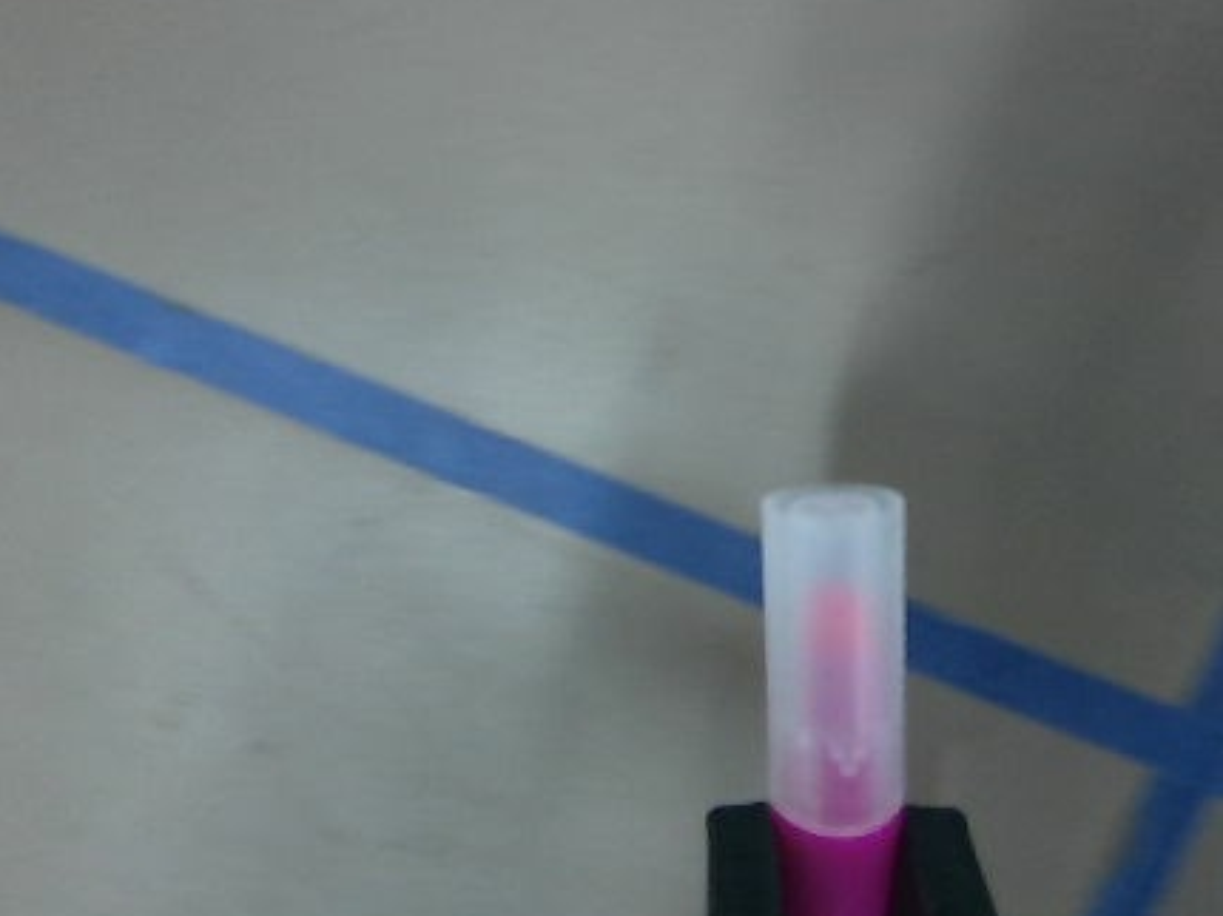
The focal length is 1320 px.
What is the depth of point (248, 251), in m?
0.201
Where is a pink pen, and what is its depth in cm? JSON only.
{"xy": [829, 539], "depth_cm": 14.7}
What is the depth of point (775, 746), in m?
0.153
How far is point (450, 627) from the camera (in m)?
0.207
